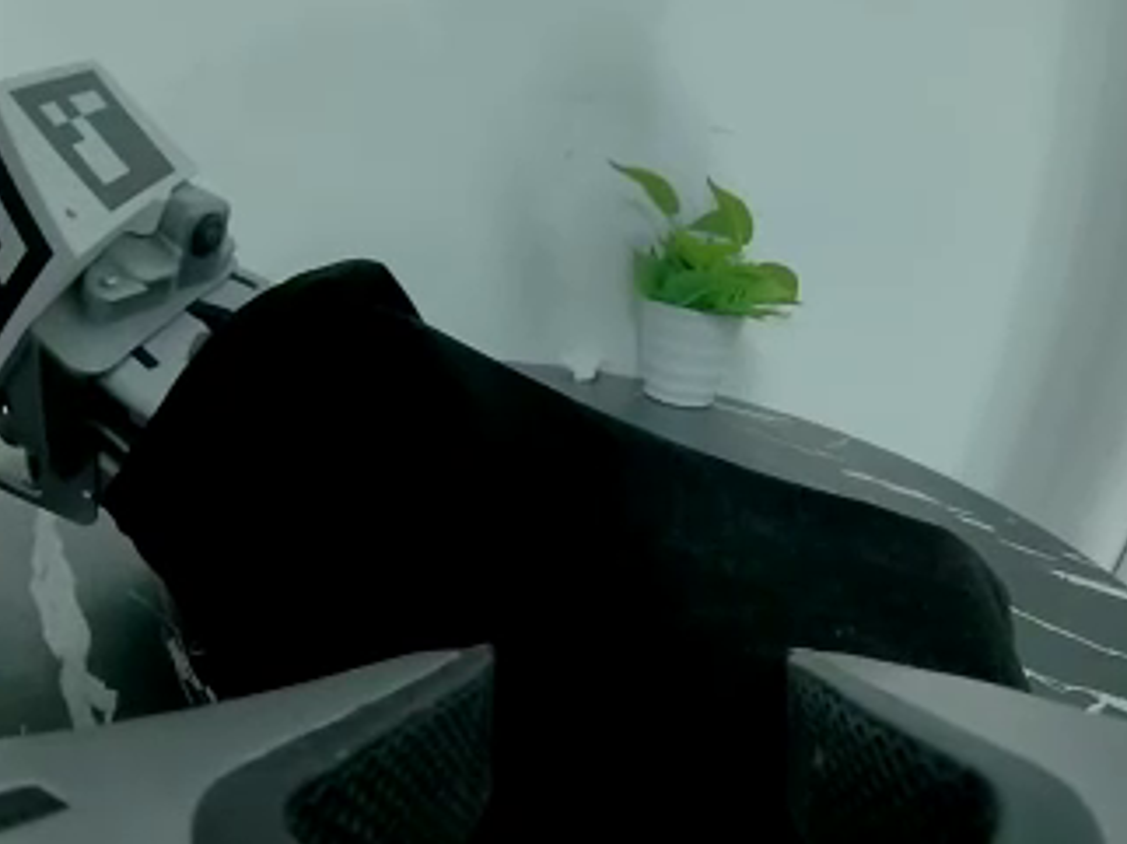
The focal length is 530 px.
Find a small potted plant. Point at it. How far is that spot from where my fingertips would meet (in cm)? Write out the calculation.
Where the fingertips would meet: pixel (599, 654), depth ≈ 10.7 cm
Small potted plant: pixel (698, 285), depth ≈ 49.2 cm
Ahead = object depth - fingertip depth = 49.2 - 10.7 = 38.5 cm
Right of the fingertips ≈ 7.0 cm
Down from the fingertips ≈ -16.7 cm
Distance = sqrt(ahead^2 + right^2 + down^2) = sqrt(38.5^2 + 7.0^2 + (-16.7)^2) = 42.5 cm
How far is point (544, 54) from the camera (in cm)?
47.1
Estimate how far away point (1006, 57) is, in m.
0.501
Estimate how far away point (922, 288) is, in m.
0.606
